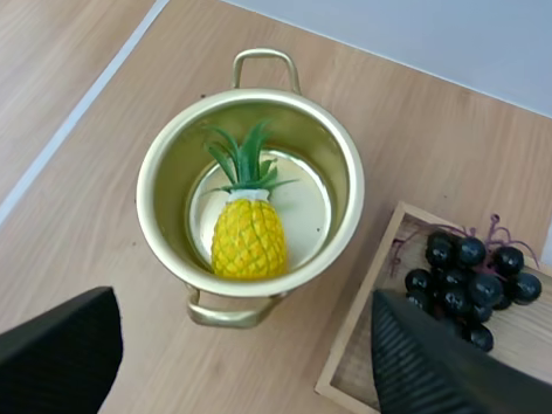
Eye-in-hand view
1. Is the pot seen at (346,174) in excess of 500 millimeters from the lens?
No.
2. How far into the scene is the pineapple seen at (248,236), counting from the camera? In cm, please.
Approx. 33 centimeters.
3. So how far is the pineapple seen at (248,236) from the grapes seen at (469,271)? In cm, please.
Approx. 16 centimeters.
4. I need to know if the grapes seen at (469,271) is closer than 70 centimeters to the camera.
Yes.
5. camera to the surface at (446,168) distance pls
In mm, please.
Approx. 399 millimeters.
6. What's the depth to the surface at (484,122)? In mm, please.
Approx. 412 millimeters.
